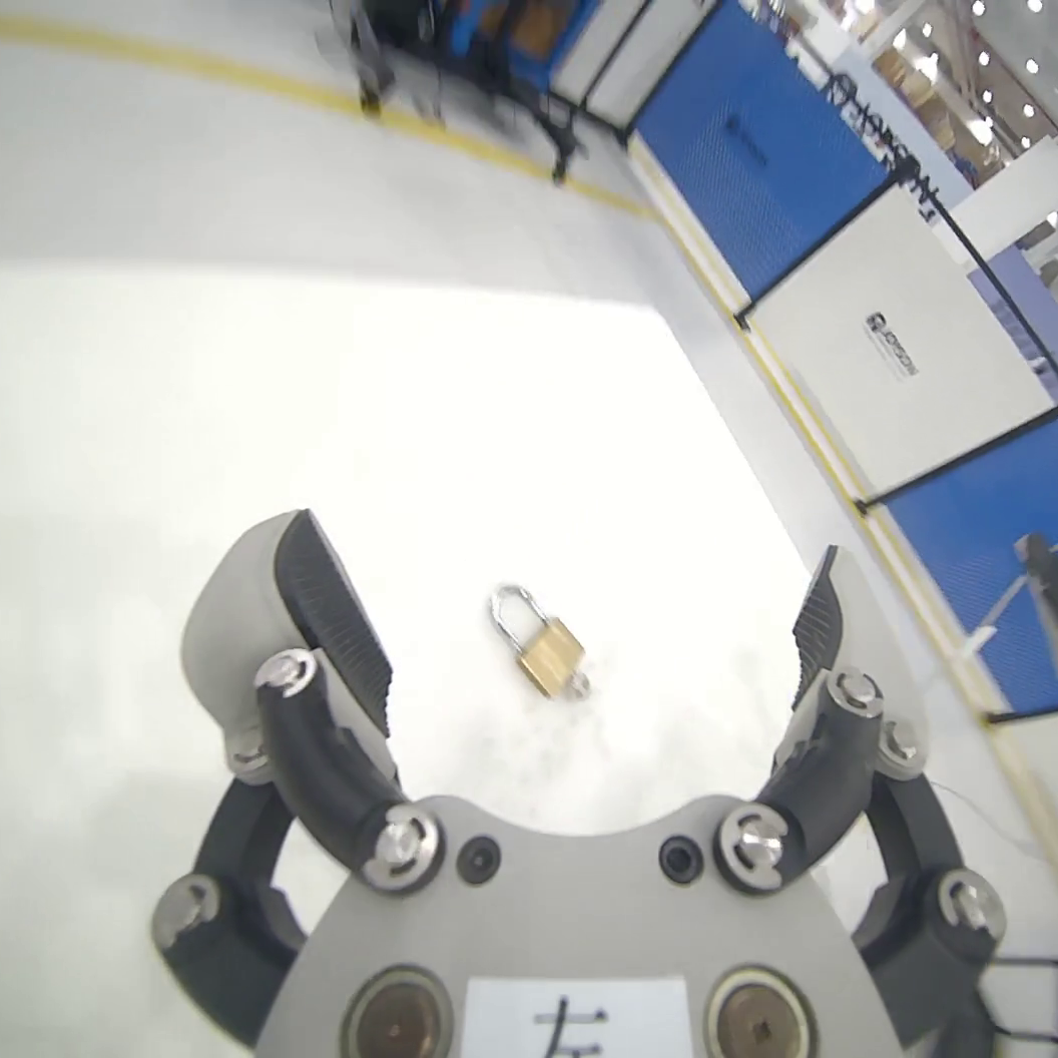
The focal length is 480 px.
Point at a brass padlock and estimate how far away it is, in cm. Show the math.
Location: (550, 659)
Edges: (494, 591), (585, 697)
Size in the image = √((585 - 494)² + (697 - 591)²) = 140 px
True size ≈ 9.9 cm
Distance from the camera = focal length · true size / size in the image = 480 · 9.9 / 140 = 33.9 cm
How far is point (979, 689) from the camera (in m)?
2.757
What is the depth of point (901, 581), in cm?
282.7
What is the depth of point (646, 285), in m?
2.463
